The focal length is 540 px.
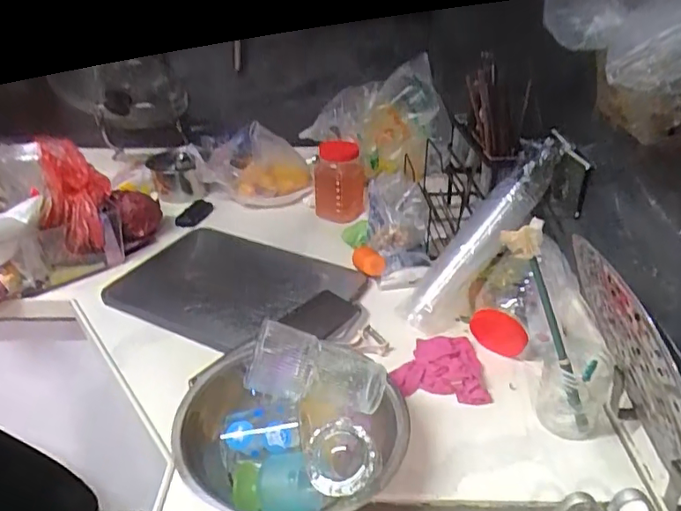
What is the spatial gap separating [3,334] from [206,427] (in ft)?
2.29

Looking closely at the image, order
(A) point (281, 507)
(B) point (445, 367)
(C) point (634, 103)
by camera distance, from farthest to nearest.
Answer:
(B) point (445, 367) > (A) point (281, 507) > (C) point (634, 103)

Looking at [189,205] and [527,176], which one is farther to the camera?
[189,205]

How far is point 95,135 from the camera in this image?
1536 mm

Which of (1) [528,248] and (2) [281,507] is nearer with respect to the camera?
(2) [281,507]

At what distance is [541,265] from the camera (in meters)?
0.91

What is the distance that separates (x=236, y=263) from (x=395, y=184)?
0.37 m

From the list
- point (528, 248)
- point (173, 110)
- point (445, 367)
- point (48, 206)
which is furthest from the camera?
point (173, 110)

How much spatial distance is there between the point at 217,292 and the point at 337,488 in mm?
504

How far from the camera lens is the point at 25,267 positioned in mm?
1018

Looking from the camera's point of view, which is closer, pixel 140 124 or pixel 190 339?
pixel 190 339

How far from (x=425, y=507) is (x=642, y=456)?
0.28 metres

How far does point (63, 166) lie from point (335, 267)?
0.61 meters

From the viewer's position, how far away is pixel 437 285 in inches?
37.14

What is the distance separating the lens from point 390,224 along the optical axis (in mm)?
1080

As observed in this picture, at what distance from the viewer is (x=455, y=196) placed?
1353 millimetres

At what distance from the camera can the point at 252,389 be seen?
70.7cm

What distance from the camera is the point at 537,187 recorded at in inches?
38.55

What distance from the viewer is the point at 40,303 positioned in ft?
3.41

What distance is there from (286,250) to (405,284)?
0.28m

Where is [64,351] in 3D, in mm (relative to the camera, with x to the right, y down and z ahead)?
(-568, 199, 1099)

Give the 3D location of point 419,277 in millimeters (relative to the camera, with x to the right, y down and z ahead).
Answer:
(151, 43, 1029)

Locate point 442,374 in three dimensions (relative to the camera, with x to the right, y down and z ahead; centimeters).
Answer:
(15.5, 18.1, 82.0)
